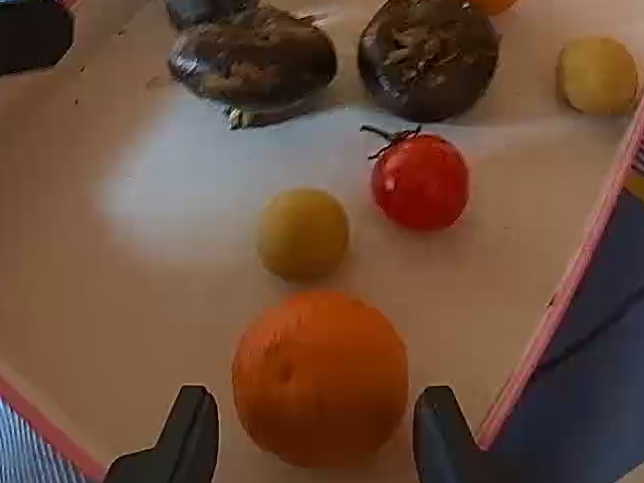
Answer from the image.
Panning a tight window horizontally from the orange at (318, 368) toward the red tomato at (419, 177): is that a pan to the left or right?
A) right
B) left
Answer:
A)
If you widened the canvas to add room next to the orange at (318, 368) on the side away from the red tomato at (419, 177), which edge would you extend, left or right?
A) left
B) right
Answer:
A)
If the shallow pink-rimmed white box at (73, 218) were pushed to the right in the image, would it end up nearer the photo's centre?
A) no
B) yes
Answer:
B)
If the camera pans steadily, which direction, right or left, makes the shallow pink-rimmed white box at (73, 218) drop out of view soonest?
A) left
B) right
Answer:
B)
